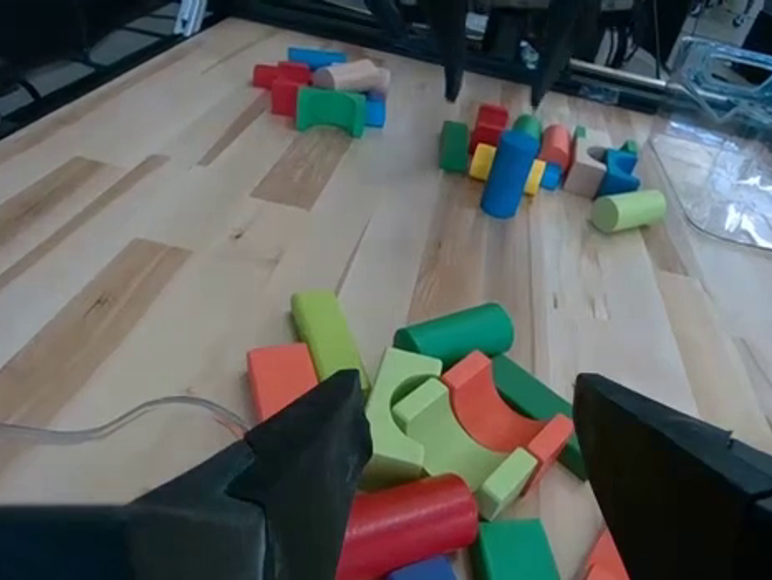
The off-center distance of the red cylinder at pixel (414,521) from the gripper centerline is 14 mm to the left.
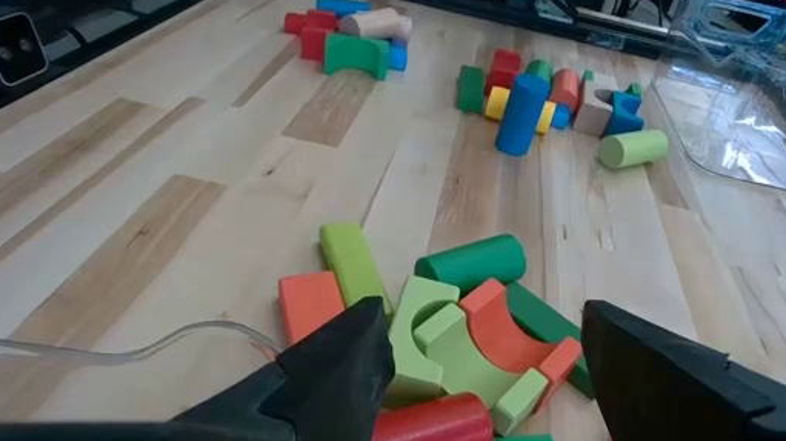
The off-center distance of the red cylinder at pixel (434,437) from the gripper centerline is 14 mm to the left.
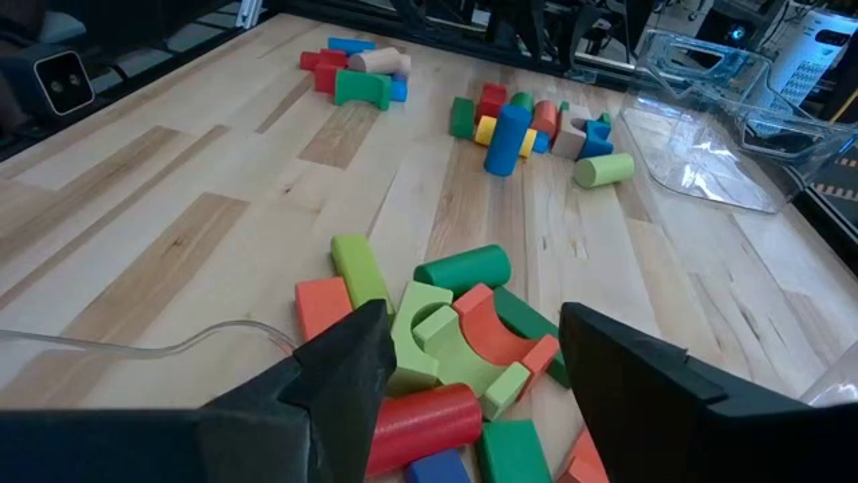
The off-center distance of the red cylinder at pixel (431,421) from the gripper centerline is 14 mm to the left.
